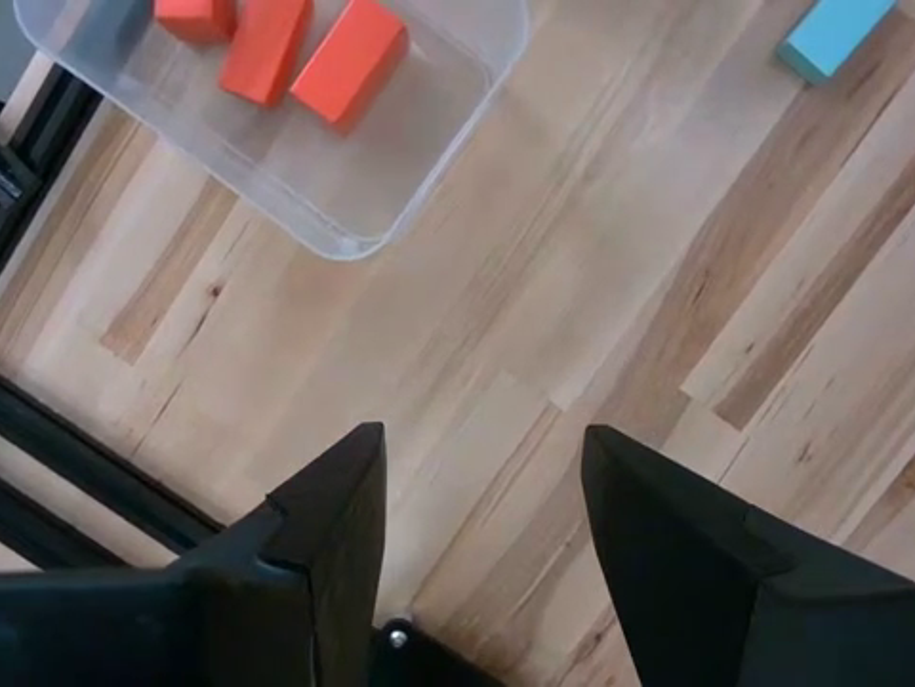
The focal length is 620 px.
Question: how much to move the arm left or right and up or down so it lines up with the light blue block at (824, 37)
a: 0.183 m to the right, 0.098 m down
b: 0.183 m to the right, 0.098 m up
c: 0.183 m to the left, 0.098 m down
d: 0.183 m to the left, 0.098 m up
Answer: b

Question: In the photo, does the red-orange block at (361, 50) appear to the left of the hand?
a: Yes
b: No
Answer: a

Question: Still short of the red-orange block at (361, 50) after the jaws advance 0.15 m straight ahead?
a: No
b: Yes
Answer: b

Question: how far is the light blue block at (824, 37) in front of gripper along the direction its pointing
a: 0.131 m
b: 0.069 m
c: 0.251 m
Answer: c

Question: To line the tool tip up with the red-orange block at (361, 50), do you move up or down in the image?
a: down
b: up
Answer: b

